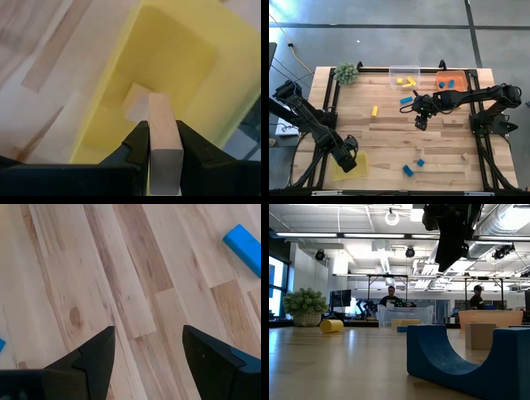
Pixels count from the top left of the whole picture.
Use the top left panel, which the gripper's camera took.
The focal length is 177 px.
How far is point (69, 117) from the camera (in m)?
0.191
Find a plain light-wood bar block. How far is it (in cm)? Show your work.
Location: (164, 138)
Edge pixels: (150, 144), (181, 143)
Span in pixels = √((181 - 150)² + (144 - 143)²) = 31 px
Real span ≈ 1.4 cm
Distance from the camera = focal length × real span / span in pixels = 177 × 1.4 / 31 = 8.0 cm
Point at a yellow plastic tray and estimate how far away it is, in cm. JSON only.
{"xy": [231, 60], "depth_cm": 19.8}
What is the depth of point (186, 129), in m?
0.091
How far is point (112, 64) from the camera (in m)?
0.179
